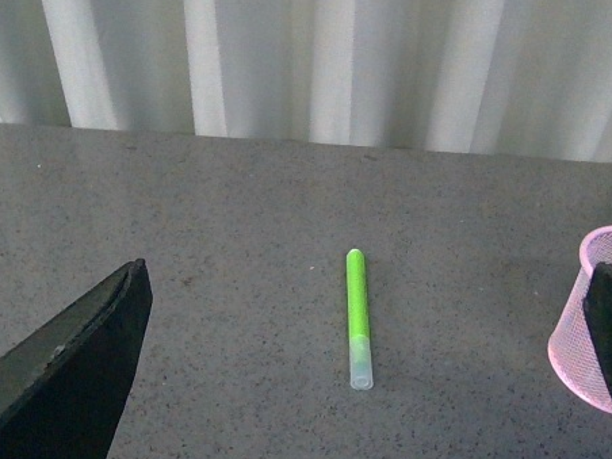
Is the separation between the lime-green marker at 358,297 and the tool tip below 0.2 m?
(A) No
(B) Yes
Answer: (A)
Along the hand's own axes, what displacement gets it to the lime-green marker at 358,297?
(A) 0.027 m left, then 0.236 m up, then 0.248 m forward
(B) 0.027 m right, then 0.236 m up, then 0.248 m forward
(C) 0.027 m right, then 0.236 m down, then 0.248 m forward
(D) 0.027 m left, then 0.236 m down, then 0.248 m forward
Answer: (C)
